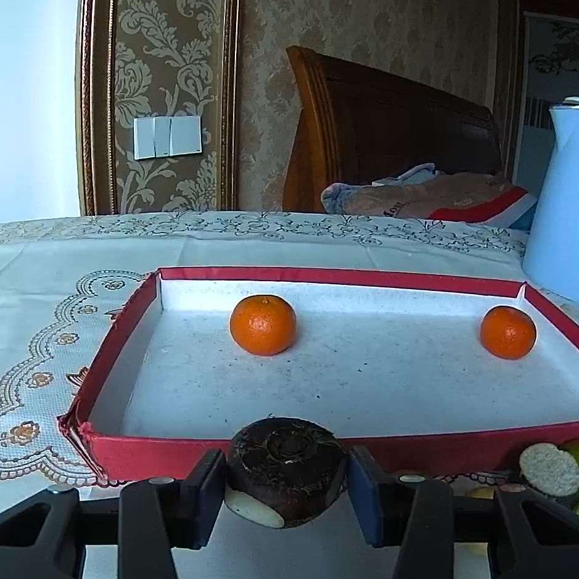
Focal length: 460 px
The distance from the camera to the shallow red-rimmed box is 0.31 m.
To grasp the cut dark stub at column 289, row 464, the gripper must open about 0.04 m.
